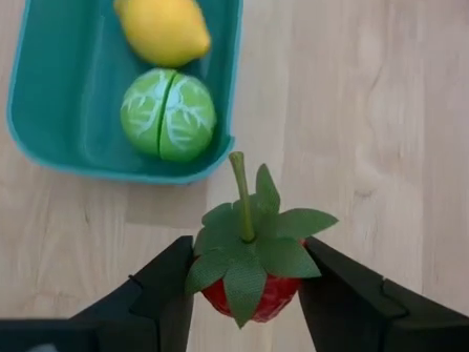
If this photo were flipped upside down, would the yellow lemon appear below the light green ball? yes
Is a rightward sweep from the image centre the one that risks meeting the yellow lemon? no
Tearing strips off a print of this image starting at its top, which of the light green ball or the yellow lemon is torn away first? the yellow lemon
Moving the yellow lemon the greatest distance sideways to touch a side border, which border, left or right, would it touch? right
